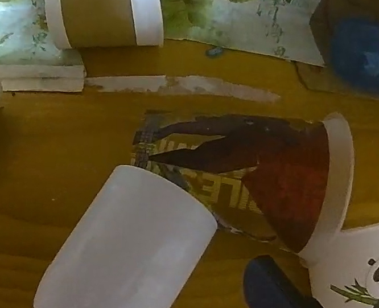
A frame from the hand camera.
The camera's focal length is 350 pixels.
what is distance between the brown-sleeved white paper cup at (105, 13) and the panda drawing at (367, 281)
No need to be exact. 230 millimeters
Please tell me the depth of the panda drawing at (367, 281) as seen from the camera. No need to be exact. 161 millimeters
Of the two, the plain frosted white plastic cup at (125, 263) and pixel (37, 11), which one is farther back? pixel (37, 11)
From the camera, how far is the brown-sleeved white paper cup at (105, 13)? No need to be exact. 223 millimeters
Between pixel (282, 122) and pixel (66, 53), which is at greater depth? pixel (66, 53)
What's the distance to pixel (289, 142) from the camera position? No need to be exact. 171 millimeters
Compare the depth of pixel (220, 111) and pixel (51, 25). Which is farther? pixel (220, 111)
